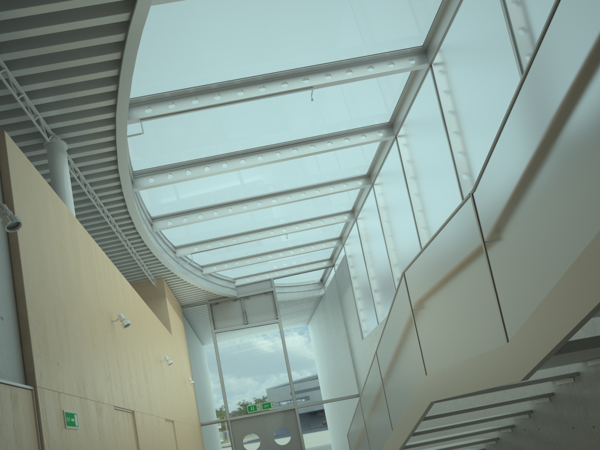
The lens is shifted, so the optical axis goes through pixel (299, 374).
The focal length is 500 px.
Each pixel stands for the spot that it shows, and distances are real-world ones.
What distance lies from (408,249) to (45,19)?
6178 millimetres

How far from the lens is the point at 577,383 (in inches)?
192

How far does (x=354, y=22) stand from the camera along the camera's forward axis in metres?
5.98

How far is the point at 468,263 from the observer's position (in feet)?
11.2

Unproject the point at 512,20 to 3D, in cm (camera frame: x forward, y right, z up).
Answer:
(495, 211, 351)

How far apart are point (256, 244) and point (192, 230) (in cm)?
219

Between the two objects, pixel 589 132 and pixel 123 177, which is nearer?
pixel 589 132

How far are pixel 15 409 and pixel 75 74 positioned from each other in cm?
370

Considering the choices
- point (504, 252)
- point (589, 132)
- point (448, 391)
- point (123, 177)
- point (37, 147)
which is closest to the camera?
point (589, 132)

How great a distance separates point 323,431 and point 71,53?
1120 centimetres

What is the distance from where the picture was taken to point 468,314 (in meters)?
3.54

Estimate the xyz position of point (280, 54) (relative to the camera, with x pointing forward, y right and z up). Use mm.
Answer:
(6188, -237, 3968)

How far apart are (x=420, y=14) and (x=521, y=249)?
5033 mm

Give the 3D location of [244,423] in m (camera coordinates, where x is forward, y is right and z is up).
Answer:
(14.42, -1.62, -1.45)

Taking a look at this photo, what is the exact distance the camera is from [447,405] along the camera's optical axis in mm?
8215

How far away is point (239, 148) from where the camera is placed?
26.3 feet

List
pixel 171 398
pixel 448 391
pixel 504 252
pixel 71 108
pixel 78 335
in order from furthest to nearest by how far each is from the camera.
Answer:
pixel 171 398 → pixel 71 108 → pixel 78 335 → pixel 448 391 → pixel 504 252

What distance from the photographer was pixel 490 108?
5593 millimetres

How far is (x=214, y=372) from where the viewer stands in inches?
571

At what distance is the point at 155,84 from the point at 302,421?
992 centimetres

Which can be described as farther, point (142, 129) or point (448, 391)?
point (142, 129)

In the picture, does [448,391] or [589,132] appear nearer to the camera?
[589,132]

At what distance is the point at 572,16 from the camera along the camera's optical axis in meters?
2.12
